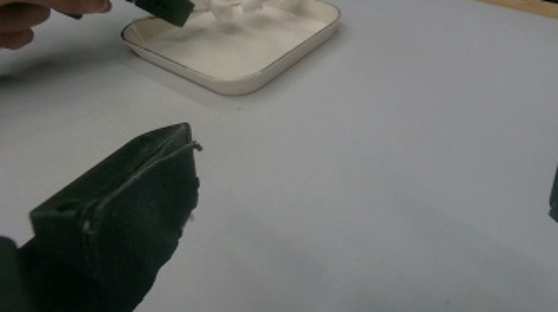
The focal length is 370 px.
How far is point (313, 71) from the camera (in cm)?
29.1
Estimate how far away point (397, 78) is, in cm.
28.3
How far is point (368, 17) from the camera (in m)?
0.366
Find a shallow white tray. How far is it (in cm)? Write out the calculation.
Pixel: (227, 54)
Opposite edges: (150, 61), (327, 39)
Span in the image = sqrt((327 - 150)^2 + (61 - 39)^2) = 178 px
Physical span ≈ 14.3 cm
Distance from the camera = focal length * physical span / span in the image = 370 * 14.3 / 178 = 29.7 cm
